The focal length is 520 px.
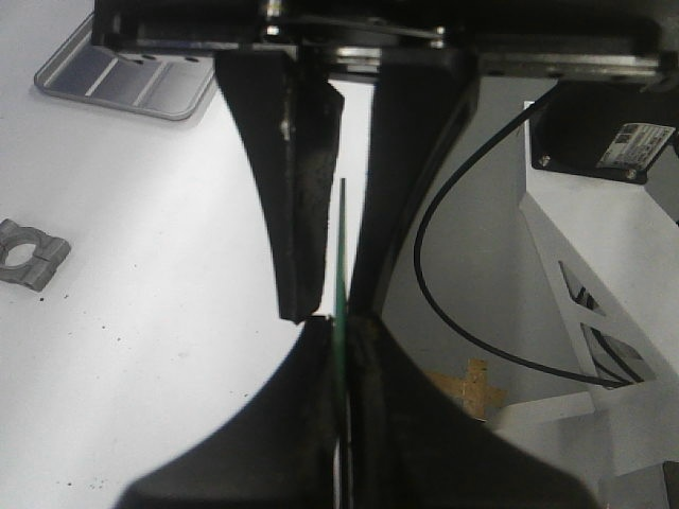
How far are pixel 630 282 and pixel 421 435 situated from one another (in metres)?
0.373

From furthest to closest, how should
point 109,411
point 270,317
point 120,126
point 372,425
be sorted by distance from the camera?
point 120,126
point 270,317
point 109,411
point 372,425

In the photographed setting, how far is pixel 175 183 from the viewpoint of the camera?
0.409 metres

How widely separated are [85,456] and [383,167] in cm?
26.6

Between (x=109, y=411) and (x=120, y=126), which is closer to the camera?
(x=109, y=411)

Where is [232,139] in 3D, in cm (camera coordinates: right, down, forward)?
(-9.1, -7.7, 44.1)

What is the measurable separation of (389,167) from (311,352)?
47 mm

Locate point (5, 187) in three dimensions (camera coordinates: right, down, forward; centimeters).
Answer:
(-25.3, -3.3, 39.8)

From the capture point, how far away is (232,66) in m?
0.128

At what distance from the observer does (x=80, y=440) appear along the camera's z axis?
29.6 cm

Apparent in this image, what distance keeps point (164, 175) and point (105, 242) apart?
7.2cm

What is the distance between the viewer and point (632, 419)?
387 mm

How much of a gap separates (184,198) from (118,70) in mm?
168

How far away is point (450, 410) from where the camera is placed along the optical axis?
0.079 metres

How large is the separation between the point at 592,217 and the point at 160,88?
38.3cm

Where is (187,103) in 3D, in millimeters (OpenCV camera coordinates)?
(-135, -112, 461)

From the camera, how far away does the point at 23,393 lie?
1.013ft

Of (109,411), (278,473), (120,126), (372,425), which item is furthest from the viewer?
(120,126)

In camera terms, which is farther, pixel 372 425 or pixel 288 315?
pixel 288 315

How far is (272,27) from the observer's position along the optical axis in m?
0.123

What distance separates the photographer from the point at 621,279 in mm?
387

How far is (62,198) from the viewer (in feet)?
1.295

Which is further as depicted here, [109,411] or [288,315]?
[109,411]
